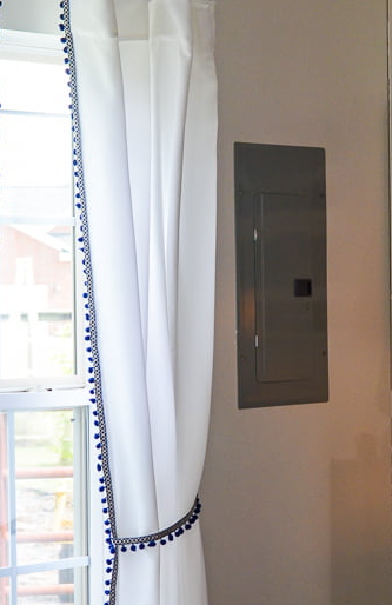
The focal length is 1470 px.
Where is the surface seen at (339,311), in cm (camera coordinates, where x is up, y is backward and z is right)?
(-2, -404, 39)

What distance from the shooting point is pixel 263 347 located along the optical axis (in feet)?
12.5

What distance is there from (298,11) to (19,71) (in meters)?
0.92

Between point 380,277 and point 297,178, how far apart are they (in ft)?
1.42

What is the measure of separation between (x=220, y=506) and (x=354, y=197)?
99 centimetres

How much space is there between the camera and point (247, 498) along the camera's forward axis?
3739mm

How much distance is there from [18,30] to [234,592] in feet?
4.84

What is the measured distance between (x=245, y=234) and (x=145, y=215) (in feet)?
1.65

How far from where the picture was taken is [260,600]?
12.3 ft

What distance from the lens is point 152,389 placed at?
332 centimetres

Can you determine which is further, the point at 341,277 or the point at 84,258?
the point at 341,277

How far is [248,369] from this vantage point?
3771 millimetres

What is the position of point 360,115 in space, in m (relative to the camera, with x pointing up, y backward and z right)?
(0.51, -4.11, 0.46)

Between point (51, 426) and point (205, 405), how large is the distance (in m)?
0.36

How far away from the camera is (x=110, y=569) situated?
326cm

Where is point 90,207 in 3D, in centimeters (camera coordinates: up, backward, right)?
(21, -325, -23)

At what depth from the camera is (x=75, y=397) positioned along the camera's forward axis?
3.44 metres

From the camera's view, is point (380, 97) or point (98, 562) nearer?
point (98, 562)

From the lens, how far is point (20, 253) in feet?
11.1

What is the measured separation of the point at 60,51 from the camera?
11.1 feet
